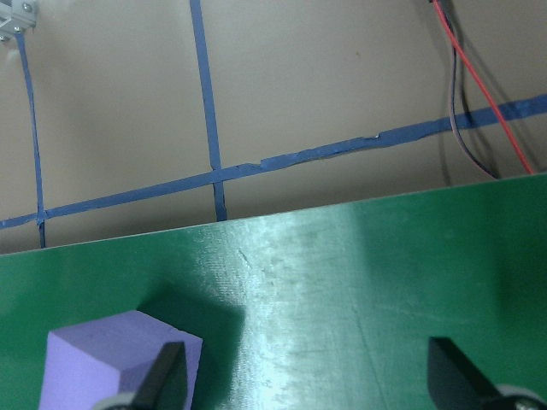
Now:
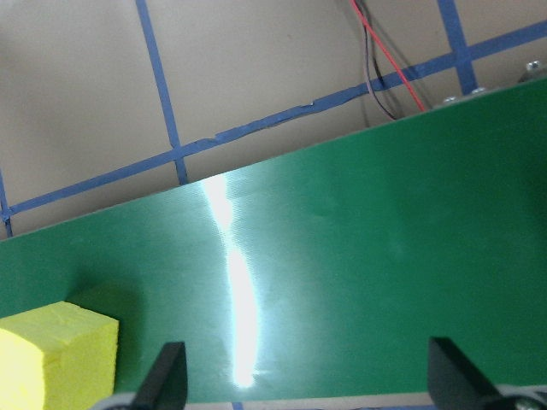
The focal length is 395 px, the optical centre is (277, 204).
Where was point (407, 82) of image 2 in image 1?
[503, 122]
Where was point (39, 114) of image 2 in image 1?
[83, 118]
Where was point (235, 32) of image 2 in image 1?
[295, 45]
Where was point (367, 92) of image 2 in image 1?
[449, 129]
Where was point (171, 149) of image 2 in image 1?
[211, 170]
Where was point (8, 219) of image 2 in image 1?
[42, 223]
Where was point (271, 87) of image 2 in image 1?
[330, 112]
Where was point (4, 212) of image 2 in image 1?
[39, 215]
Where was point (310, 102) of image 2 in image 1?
[375, 135]
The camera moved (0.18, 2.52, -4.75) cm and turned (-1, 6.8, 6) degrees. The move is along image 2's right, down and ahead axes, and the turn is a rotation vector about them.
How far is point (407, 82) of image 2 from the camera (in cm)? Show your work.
Same point in image 1: (503, 122)
Lens distortion: small
With the camera's turn undone = (503, 122) rotated by (1, -6.8, -6) degrees = (436, 100)
Shift in x = 436 - 407 = 29 px
Pixels from centre = 436 - 277 = 159 px
Depth = (focal length * move right - pixels from centre * move ahead) / shift = (395 * 0.18 - 159 * (-4.75)) / 29 = (71.1 - (-755.25)) / 29 = 826.35 / 29 = 28.5 cm
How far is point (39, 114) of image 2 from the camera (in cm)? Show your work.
Same point in image 1: (83, 118)
Lens distortion: small
With the camera's turn undone = (83, 118) rotated by (1, -6.8, -6) degrees = (11, 129)
Shift in x = 11 - 39 = -28 px
Pixels from centre = 11 - 277 = -266 px
Depth = (focal length * move right - pixels from centre * move ahead) / shift = (395 * 0.18 - (-266) * (-4.75)) / (-28) = (71.1 - 1263.5) / (-28) = -1192.4 / (-28) = 42.6 cm
